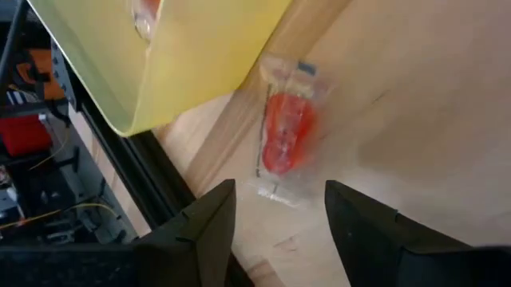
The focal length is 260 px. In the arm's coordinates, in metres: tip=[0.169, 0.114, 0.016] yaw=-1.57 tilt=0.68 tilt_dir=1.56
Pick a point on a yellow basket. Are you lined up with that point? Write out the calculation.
Yellow basket: at (188, 55)
Going straight down, the gripper lands at: (315, 167)
Offset right in the picture ≈ -0.029 m
Offset up in the picture ≈ 0.054 m
Picture right, in the arm's axes = (cos(yaw), sin(yaw)) = (cos(-1.57), sin(-1.57)) = (0.001, -1.000)
Picture up, in the arm's axes = (-sin(yaw), cos(yaw)) = (1.000, 0.001)
Move = offset right × picture right + offset up × picture up = -0.029 × (0.001, -1.000) + 0.054 × (1.000, 0.001) = (0.054, 0.029) m
Target = tip + move = (0.169, 0.114) + (0.054, 0.029) = (0.223, 0.143) m
Length of the move = √(0.054² + 0.029²) = 0.061 m
Lined up (within 0.02 m)? 0.061 ≥ 0.02, so no
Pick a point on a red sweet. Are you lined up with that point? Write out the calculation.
Red sweet: at (285, 143)
Going straight down, the gripper lands at: (315, 167)
Offset right in the picture ≈ -0.014 m
Offset up in the picture ≈ 0.011 m
Picture right, in the arm's axes = (cos(yaw), sin(yaw)) = (cos(-1.57), sin(-1.57)) = (0.001, -1.000)
Picture up, in the arm's axes = (-sin(yaw), cos(yaw)) = (1.000, 0.001)
Move = offset right × picture right + offset up × picture up = -0.014 × (0.001, -1.000) + 0.011 × (1.000, 0.001) = (0.011, 0.014) m
Target = tip + move = (0.169, 0.114) + (0.011, 0.014) = (0.180, 0.128) m
Length of the move = √(0.011² + 0.014²) = 0.018 m
Lined up (within 0.02 m)? 0.018 < 0.02, so yes
